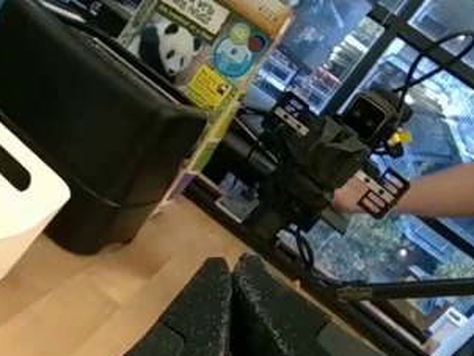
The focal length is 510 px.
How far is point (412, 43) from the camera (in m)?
3.20
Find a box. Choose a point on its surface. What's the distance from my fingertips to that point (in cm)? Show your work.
Where the fingertips would meet: pixel (223, 276), depth ≈ 11.0 cm
Box: pixel (204, 30), depth ≈ 56.8 cm
Forward = object depth - fingertip depth = 56.8 - 11.0 = 45.8 cm
Right of the fingertips ≈ 2.2 cm
Down from the fingertips ≈ -19.4 cm
Straight-line distance = √(forward² + right² + down²) = √(45.8² + 2.2² + (-19.4)²) = 49.8 cm
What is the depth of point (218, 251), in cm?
67.8
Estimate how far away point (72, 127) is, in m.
0.45
